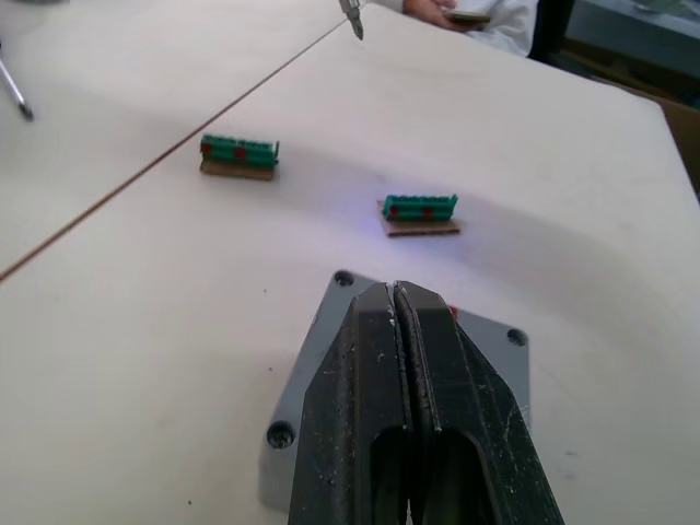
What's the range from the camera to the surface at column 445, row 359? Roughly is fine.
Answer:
67 mm
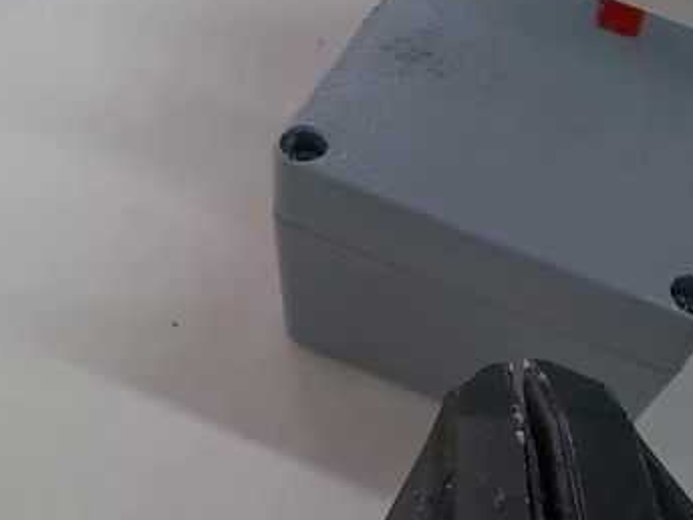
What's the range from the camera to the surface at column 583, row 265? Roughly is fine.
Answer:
123 mm
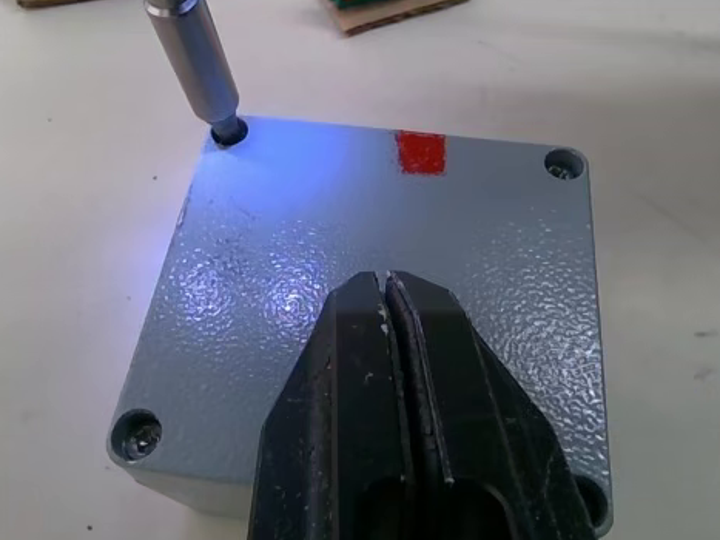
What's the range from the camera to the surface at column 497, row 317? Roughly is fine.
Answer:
108 mm
